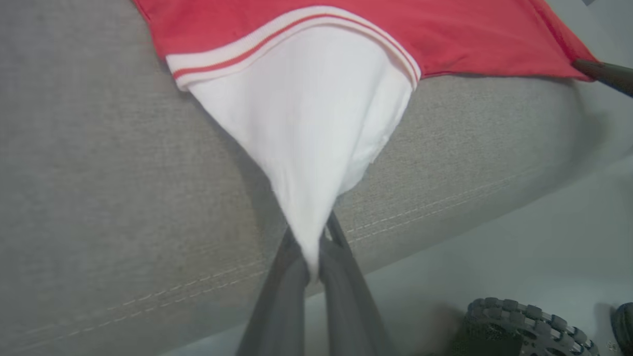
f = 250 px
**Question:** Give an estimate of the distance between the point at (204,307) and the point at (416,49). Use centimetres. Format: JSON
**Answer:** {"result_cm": 20.8}

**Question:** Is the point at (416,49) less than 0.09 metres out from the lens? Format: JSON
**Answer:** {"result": false}

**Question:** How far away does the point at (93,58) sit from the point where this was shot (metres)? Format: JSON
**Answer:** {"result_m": 0.116}

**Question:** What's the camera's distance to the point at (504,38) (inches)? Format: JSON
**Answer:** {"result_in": 9.0}

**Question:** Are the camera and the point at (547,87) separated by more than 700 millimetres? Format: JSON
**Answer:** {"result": false}

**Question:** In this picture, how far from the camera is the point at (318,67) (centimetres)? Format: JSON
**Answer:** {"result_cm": 12.4}

